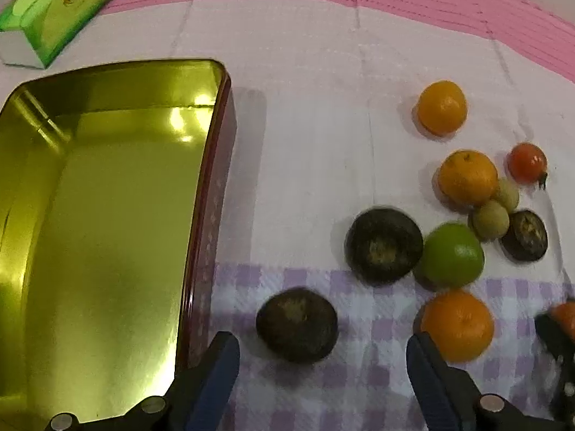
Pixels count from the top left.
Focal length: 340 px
What's the depth to the dark round fruit located at column 298, row 322? Roughly is fine.
Answer:
16 centimetres
Quick check: width of the dark round fruit located at column 298, row 322? Roughly is fine.
Answer:
4 centimetres
Checking: how far is the gold tin tray located at column 83, row 263 from my camera right now? Roughly is fine.
Answer:
17 centimetres
